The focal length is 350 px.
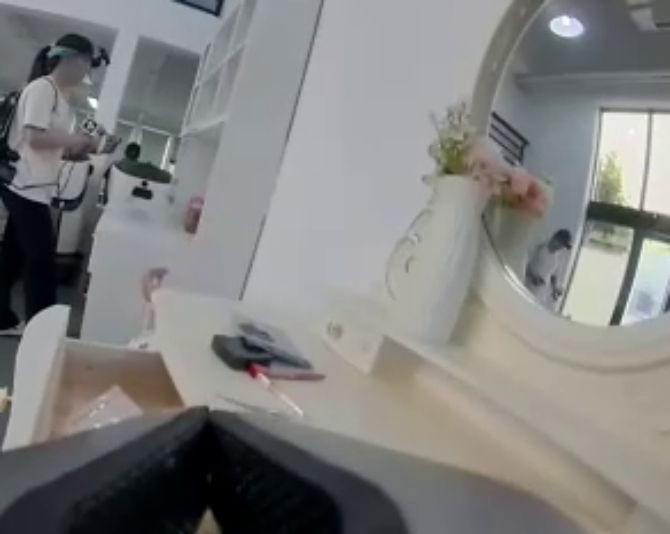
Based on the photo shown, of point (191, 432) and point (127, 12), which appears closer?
point (191, 432)

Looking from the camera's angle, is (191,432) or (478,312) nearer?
(191,432)

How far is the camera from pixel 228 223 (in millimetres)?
1224

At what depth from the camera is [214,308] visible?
24.53 inches

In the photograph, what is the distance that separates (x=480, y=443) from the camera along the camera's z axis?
44.1 cm

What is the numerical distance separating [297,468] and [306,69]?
1.430 meters

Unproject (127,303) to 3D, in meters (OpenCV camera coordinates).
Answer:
(-0.722, 0.142, 1.070)

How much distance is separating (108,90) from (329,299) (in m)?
3.169

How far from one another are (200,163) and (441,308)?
1.586 metres

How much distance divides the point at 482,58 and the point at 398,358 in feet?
1.793

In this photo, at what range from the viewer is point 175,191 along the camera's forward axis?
167.7 cm

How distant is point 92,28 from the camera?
231.4 cm

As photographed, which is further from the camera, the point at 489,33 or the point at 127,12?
the point at 127,12

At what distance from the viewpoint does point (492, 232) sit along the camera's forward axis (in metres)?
0.540

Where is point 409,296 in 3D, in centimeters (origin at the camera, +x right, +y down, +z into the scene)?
(11.4, 4.5, 54.9)

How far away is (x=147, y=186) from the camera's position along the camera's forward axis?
2.279m

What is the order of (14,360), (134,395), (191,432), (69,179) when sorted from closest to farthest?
(191,432)
(134,395)
(14,360)
(69,179)

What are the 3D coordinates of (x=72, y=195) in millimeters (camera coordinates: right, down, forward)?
(-1848, -514, 1960)

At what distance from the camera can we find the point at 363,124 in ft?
2.988

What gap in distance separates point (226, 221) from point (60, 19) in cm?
308.8

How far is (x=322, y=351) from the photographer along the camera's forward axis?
0.595 meters

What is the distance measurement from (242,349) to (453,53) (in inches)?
28.06

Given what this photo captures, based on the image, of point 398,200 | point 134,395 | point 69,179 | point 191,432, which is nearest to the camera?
point 191,432
